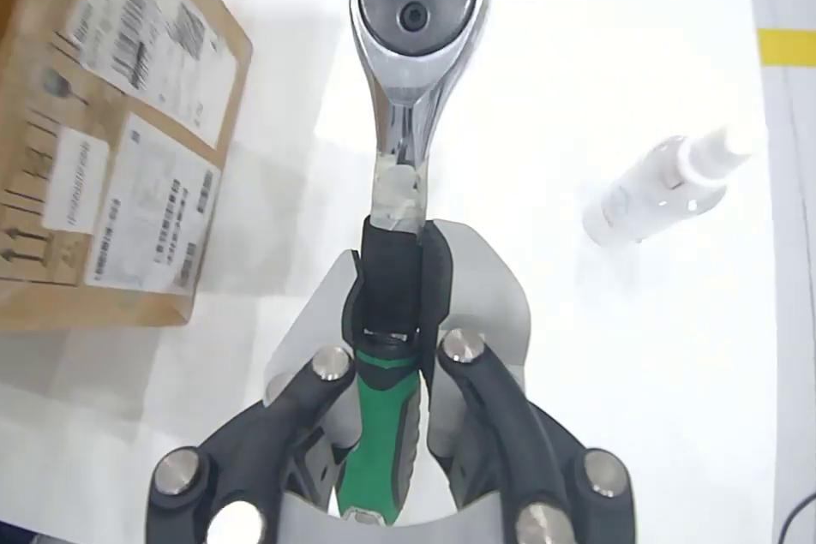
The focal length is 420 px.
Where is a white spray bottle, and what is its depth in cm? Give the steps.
Location: (663, 192)
Opposite edges: (640, 159), (691, 218)
Apparent size = √((691 − 640)² + (218 − 159)²) = 78 px
Real size ≈ 3.8 cm
Distance from the camera = focal length × real size / apparent size = 420 × 3.8 / 78 = 20.5 cm
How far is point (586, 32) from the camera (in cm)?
30.4
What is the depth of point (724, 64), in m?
0.29
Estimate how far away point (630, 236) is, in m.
0.26
